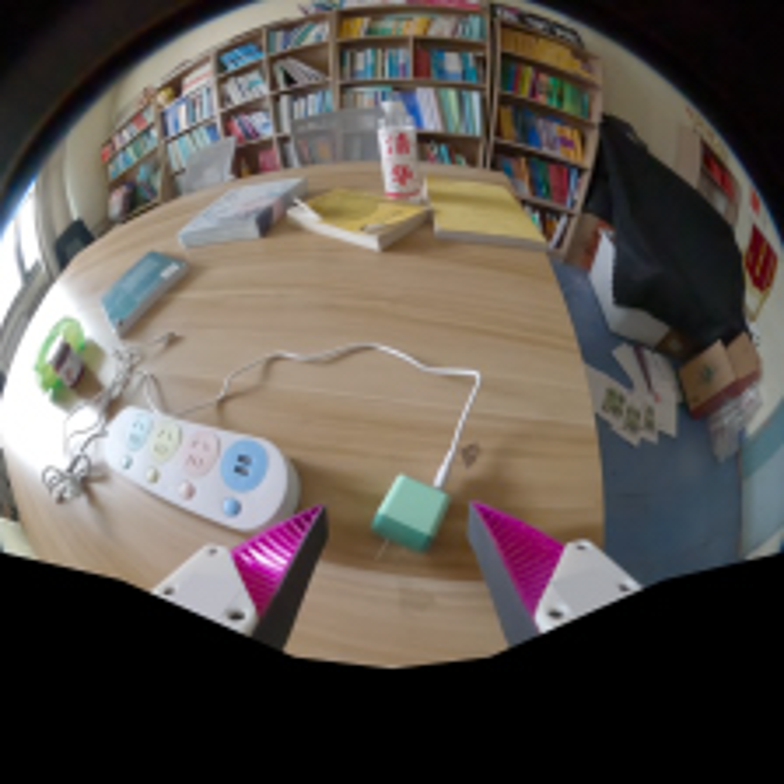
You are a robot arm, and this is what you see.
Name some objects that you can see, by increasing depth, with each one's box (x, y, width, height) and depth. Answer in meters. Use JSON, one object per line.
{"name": "teal box", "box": [371, 476, 77, 74], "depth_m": 0.185}
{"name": "white power strip", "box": [105, 406, 196, 126], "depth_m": 0.193}
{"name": "plastic bottle", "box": [378, 98, 46, 102], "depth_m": 0.352}
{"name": "yellow book", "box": [287, 189, 143, 63], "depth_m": 0.421}
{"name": "gray book", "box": [178, 178, 130, 70], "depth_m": 0.426}
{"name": "yellow book", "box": [424, 178, 122, 70], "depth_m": 0.440}
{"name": "wooden bookshelf", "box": [332, 4, 158, 164], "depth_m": 1.254}

